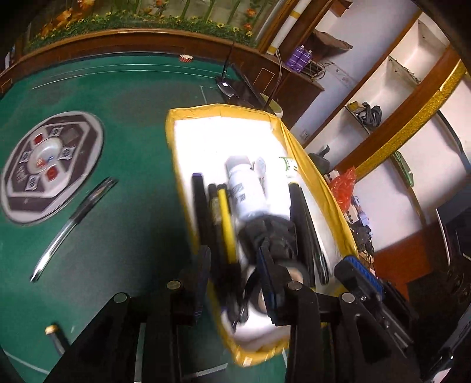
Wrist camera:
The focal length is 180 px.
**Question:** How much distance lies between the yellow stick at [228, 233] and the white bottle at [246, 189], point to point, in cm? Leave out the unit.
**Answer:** 5.2

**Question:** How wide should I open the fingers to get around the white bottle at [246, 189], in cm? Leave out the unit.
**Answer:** 3.6

